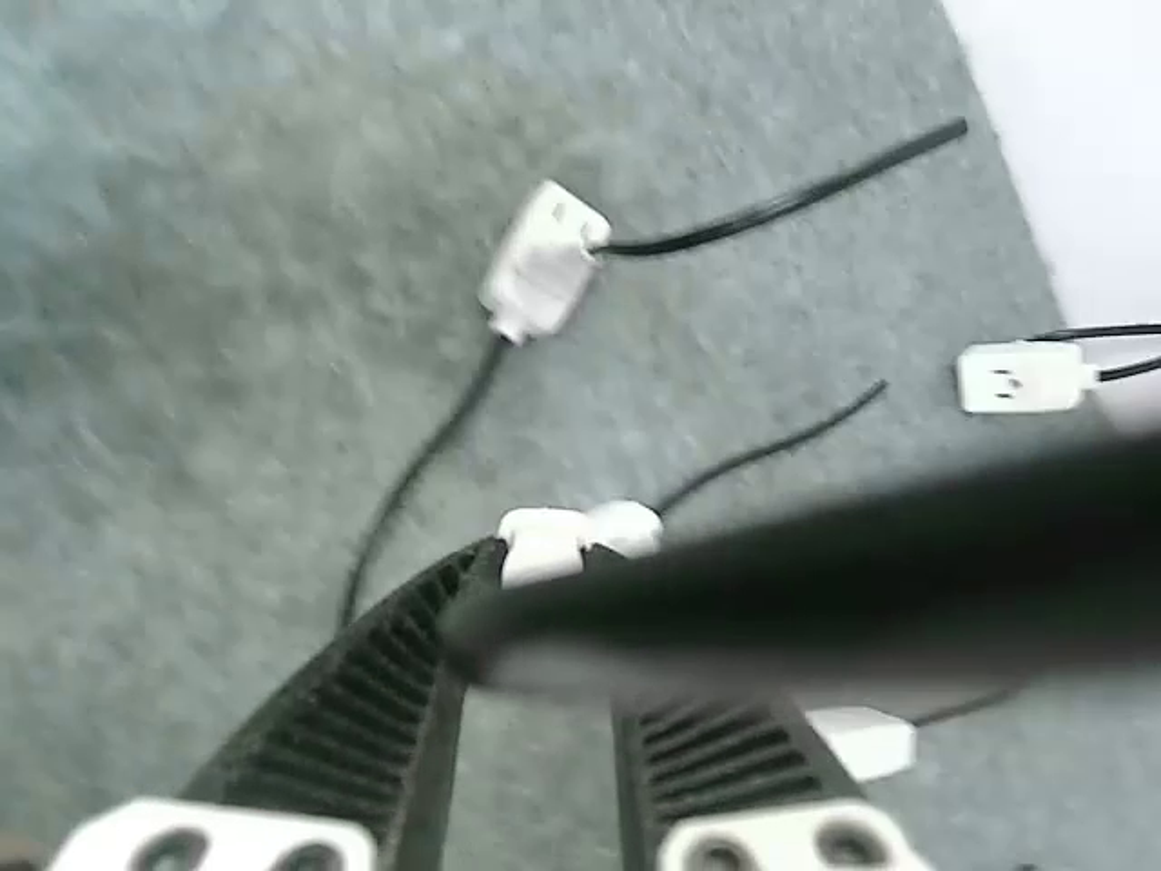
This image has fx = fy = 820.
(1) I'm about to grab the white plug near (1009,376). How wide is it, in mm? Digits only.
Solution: 34
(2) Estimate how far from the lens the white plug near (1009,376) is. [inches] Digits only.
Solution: 15.4
